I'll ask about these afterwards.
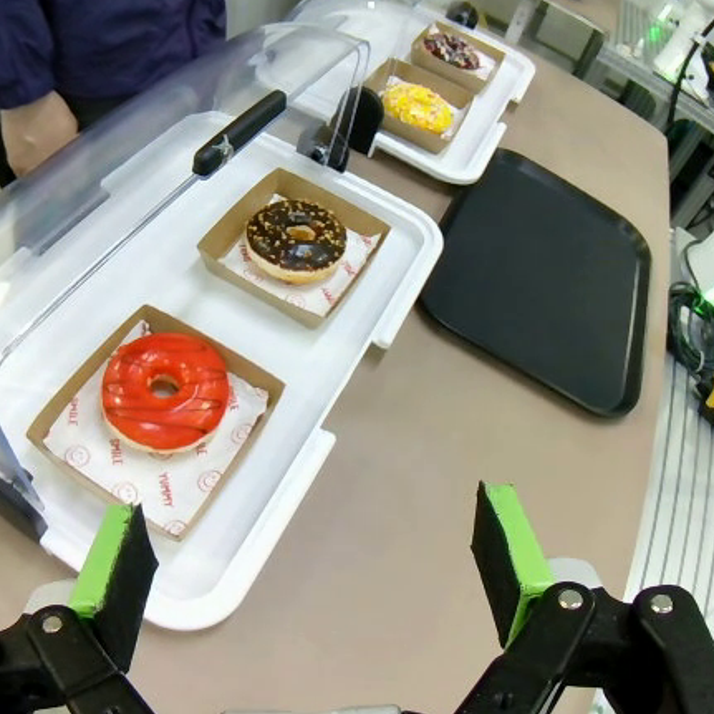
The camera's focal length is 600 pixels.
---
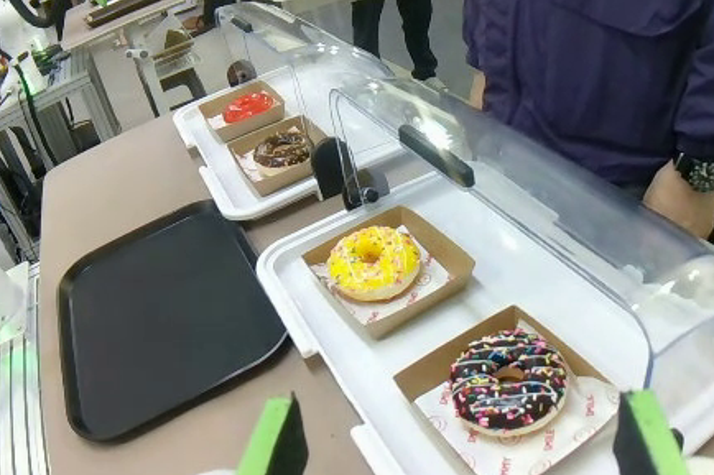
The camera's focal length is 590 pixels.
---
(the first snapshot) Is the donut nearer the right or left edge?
Left

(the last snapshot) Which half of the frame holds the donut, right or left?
Right

